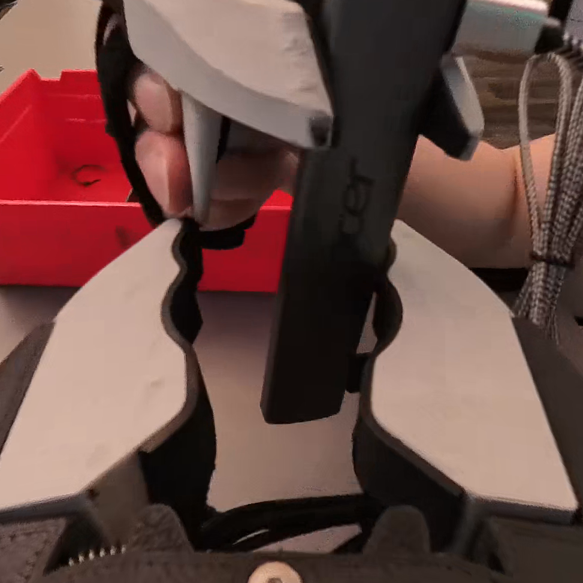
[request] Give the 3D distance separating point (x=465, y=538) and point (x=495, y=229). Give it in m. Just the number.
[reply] 0.353
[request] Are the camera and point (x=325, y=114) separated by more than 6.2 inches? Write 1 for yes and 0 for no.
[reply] 0
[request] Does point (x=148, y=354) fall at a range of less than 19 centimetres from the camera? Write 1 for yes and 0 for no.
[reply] 1
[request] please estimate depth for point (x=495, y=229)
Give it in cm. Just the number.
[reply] 38.0
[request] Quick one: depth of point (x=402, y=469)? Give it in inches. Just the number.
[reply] 2.8
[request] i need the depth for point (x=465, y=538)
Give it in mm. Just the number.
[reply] 66
